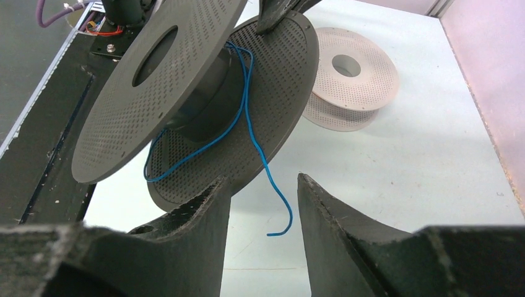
**If someone wants the gripper to back off from the white perforated spool at (361, 92), which way, left or right, should they move it in the camera's view?
1. right
2. left**
2.

**If I poke the white perforated spool at (361, 92) on its right side, will it slide toward the centre of the photo?
1. no
2. yes**
2.

**Suppose the white perforated spool at (361, 92) were placed in the grey spool at (285, 49)'s spot. Would it appear smaller in the camera image than it does now?
1. no
2. yes**
1.

**If the camera faces along -z, as in OpenGL, which would have the larger z coordinate, the white perforated spool at (361, 92) or the grey spool at (285, 49)?
1. the grey spool
2. the white perforated spool**
1.

